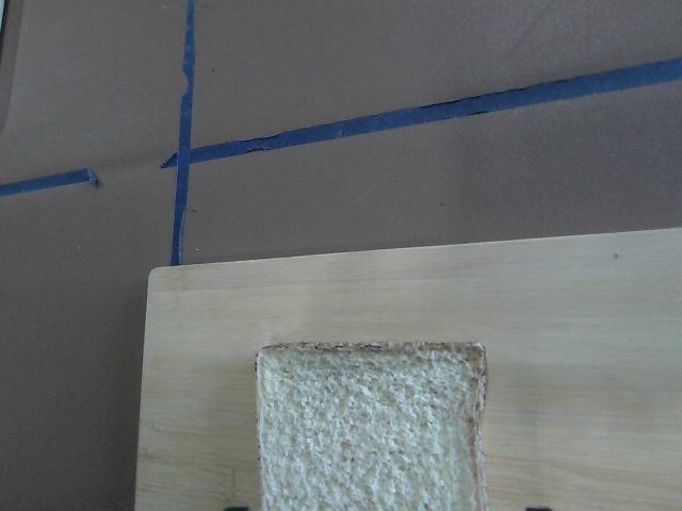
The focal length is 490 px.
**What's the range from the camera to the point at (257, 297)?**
~27.6 centimetres

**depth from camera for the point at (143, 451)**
~29.0 centimetres

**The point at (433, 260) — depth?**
~24.0 centimetres

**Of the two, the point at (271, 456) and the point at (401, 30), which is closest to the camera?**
the point at (271, 456)

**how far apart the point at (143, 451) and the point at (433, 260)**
~20.4 centimetres

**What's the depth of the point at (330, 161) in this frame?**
~28.6 centimetres

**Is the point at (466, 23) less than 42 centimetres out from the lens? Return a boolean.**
true

